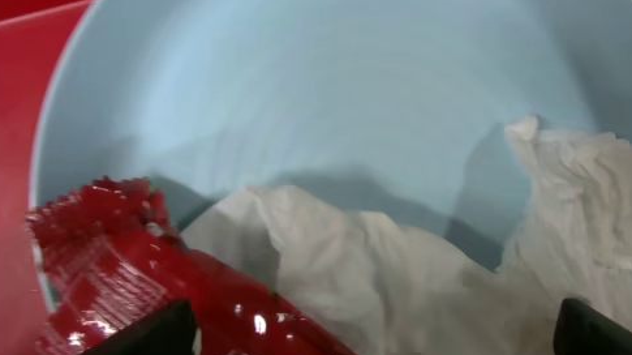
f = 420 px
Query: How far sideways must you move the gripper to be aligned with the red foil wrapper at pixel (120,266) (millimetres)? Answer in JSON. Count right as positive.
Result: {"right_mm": -57}
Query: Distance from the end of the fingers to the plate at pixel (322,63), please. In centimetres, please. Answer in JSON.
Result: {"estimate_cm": 8.2}
